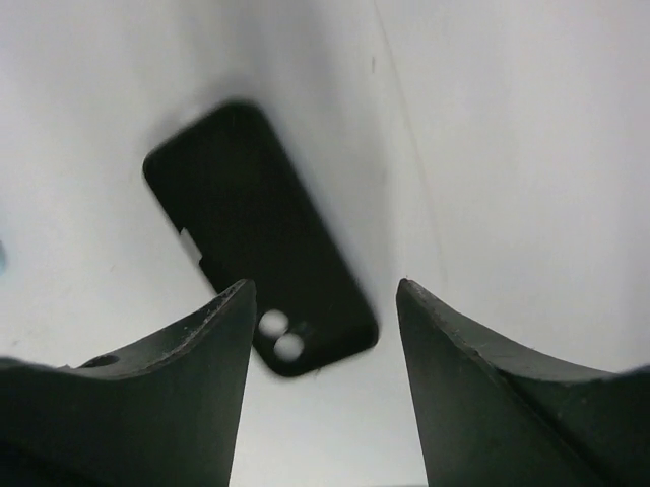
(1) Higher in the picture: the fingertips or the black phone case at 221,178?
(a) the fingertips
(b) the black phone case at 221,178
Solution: b
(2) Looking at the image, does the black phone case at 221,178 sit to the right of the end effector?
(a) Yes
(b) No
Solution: b
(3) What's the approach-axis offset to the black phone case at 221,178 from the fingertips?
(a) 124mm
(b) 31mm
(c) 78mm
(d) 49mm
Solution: c
